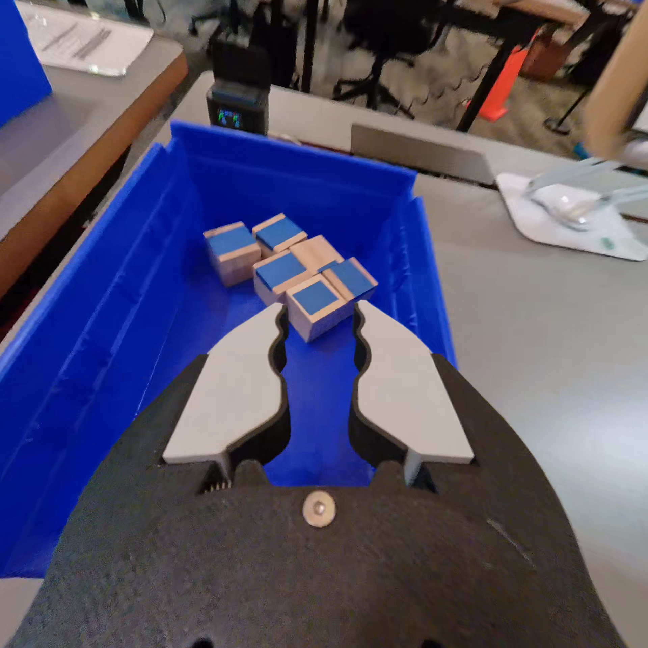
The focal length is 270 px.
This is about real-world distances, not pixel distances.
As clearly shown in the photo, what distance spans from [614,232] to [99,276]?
0.684 metres

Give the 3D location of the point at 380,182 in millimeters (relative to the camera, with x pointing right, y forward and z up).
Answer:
(52, 252, 132)

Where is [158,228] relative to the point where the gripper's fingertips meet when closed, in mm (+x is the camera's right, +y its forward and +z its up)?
(-127, 66, 66)

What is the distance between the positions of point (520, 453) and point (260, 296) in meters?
0.232

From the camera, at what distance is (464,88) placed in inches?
104.87

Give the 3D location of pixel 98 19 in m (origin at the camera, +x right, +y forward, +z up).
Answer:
(-0.370, 0.447, 0.501)

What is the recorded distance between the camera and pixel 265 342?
0.099 meters

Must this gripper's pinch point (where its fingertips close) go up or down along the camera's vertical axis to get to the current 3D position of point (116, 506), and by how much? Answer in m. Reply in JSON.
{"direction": "down", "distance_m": 0.045}

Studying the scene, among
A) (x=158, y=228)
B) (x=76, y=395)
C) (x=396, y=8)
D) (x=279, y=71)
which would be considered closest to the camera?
(x=76, y=395)

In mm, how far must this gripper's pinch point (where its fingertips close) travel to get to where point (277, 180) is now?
174

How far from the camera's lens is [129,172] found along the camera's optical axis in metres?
0.319

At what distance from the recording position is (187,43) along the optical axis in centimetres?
209.5

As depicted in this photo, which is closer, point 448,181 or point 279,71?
point 448,181

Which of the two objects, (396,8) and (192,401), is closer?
(192,401)

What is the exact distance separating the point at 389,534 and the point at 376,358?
0.052m

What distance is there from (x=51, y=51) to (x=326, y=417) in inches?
23.97

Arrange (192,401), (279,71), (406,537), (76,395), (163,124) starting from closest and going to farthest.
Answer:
(406,537) < (192,401) < (76,395) < (163,124) < (279,71)

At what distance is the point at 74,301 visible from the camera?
0.143m

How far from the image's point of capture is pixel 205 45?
2.122 metres

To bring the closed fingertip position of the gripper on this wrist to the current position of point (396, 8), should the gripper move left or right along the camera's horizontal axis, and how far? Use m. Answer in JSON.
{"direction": "right", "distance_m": 0.331}

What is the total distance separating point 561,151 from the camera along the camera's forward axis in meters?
2.317

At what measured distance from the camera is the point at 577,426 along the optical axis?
264 mm

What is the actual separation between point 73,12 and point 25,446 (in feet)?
2.295

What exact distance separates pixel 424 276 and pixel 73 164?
360 millimetres

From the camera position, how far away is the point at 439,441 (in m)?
0.066

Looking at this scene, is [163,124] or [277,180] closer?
[277,180]

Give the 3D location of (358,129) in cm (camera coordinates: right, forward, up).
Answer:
(6.0, 47.7, 34.2)
